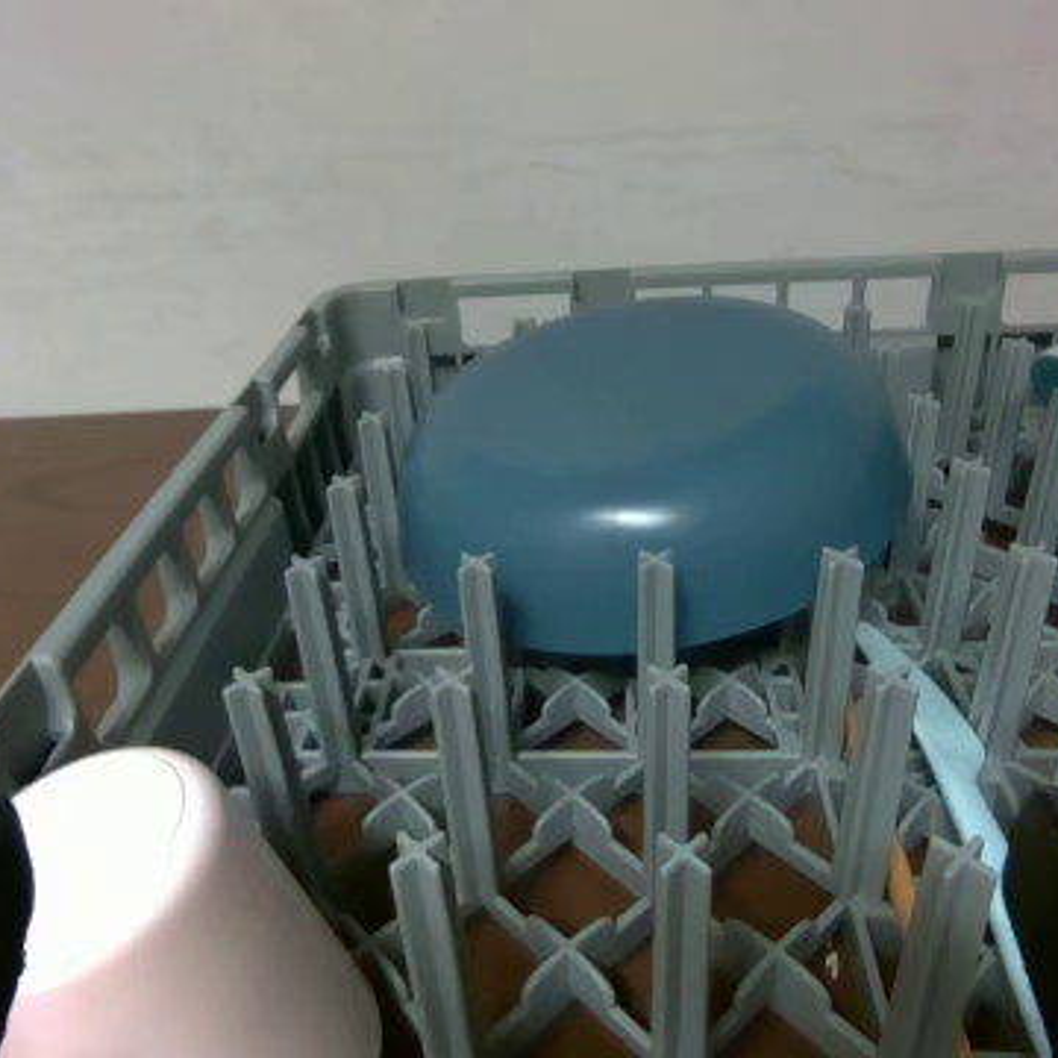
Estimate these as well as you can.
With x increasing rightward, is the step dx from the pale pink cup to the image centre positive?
Yes
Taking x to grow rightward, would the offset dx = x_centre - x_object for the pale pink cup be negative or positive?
Positive
